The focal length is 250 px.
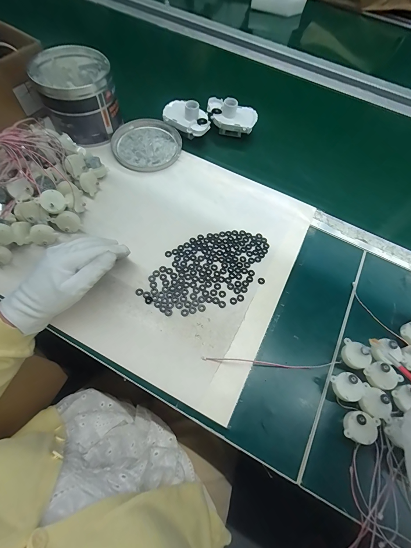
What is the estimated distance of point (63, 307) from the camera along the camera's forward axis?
0.310 metres

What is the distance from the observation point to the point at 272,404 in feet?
1.032

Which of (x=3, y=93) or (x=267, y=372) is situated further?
(x=3, y=93)

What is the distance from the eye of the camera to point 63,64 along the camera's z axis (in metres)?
0.465

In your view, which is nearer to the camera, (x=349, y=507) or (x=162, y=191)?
(x=349, y=507)

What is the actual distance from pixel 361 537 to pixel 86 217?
1.742 feet

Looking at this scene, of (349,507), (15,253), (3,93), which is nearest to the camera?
(349,507)

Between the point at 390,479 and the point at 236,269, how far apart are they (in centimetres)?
30.1

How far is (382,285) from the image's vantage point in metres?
0.397

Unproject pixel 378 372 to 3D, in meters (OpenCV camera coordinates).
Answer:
(0.212, 0.121, 0.312)

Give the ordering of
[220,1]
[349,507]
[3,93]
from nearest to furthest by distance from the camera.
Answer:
[349,507] < [3,93] < [220,1]

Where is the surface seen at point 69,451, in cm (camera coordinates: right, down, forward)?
(-15.4, 20.1, 28.8)

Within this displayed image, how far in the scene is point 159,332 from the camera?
0.339 metres

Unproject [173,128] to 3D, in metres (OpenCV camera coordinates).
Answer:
(-0.063, -0.288, 0.502)

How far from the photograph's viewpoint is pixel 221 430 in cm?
29.9

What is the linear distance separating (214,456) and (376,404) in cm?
26.2

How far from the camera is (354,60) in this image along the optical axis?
39.09 inches

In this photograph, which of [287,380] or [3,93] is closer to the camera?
[287,380]

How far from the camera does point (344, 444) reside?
11.80 inches

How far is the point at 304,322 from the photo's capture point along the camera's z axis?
1.192 feet

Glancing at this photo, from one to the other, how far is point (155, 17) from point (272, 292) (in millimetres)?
921

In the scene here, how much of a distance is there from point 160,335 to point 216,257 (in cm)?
14.5
